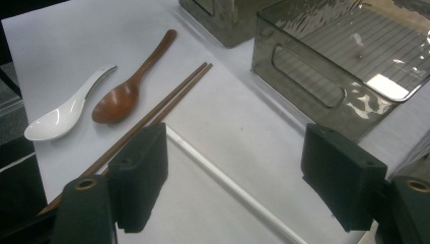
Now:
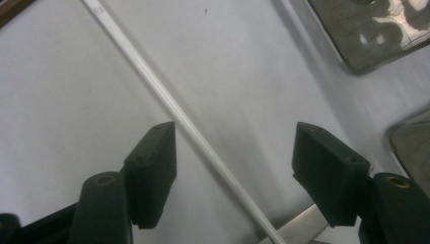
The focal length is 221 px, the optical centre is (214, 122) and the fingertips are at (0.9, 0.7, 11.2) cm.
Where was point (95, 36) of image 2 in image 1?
[180, 156]
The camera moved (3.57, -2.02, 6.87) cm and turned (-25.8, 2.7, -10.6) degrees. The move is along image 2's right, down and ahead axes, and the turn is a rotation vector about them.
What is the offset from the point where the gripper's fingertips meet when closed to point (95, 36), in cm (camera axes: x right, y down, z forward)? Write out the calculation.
In image 1: (180, 156)
Lens distortion: small
Without the rotation = (180, 156) rotated by (25.8, -2.7, 10.6) degrees = (171, 46)
Parallax in x = 171 - 95 = 76 px
Pixels from centre = 171 - 214 = -43 px
Depth = (focal length * move right - pixels from centre * move ahead) / parallax = (221 * 3.57 - (-43) * 6.87) / 76 = (788.97 - (-295.41)) / 76 = 1084.38 / 76 = 14.3 cm
Right of the camera = (x - centre x) * depth / focal length = (95 - 214) * 14.3 / 221 = -7.7 cm
Down from the camera = (y - centre y) * depth / focal length = (36 - 122) * 14.3 / 221 = -5.6 cm
From the fingertips = (right, down, depth) - fingertips = (-7.7, -5.6, 14.3) - (0.9, 0.7, 11.2) = (-8.6, -6.3, 3.1) cm
If I closed now, would that point be between the fingertips? no
